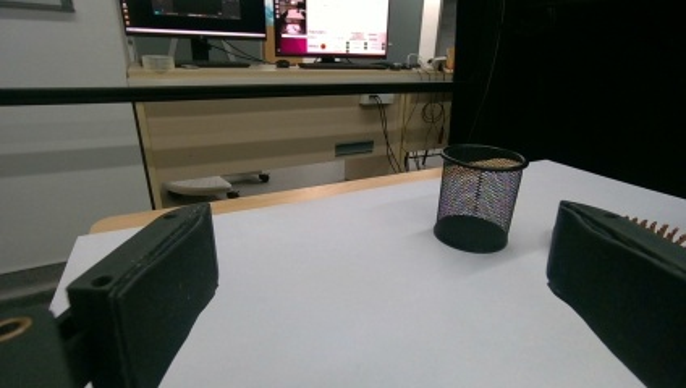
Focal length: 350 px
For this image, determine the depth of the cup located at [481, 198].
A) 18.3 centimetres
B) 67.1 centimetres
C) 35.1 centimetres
C) 35.1 centimetres
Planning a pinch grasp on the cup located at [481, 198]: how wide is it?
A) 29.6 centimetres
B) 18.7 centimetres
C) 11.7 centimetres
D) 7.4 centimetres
D) 7.4 centimetres
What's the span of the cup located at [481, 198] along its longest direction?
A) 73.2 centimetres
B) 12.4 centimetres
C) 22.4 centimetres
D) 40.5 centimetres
B) 12.4 centimetres
